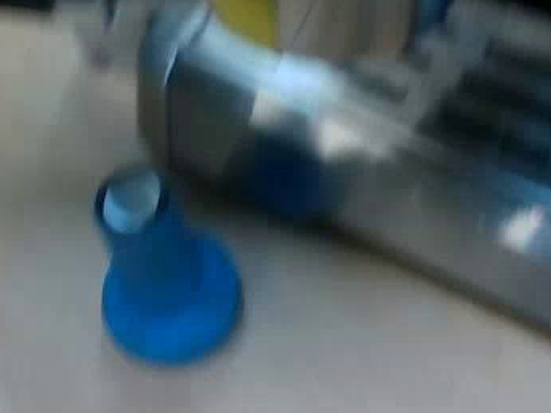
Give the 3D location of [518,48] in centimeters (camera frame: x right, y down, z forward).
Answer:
(7.9, -5.2, 32.8)

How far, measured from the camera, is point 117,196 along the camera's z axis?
0.299 meters

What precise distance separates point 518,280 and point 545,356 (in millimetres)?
36

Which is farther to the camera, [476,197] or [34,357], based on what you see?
[34,357]

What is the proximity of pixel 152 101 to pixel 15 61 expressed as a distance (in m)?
0.104

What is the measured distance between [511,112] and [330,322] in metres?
0.094

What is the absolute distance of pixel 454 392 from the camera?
1.073ft

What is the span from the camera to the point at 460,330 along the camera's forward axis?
0.338 m

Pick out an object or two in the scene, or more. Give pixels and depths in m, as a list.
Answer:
- shiny steel espresso machine [447,192]: 0.306 m
- small blue tamper [167,272]: 0.316 m

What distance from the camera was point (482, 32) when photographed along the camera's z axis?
0.333m

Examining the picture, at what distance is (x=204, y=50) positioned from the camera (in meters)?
0.344

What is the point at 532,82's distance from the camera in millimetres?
321

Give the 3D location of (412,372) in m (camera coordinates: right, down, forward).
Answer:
(0.045, 0.055, 0.332)

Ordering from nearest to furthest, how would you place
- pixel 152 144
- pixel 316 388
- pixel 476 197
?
pixel 476 197, pixel 316 388, pixel 152 144

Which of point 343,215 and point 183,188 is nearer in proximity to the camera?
point 343,215

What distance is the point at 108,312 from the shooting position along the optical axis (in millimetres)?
343

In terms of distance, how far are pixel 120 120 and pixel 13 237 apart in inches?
2.62

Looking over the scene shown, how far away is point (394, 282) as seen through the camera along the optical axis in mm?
351
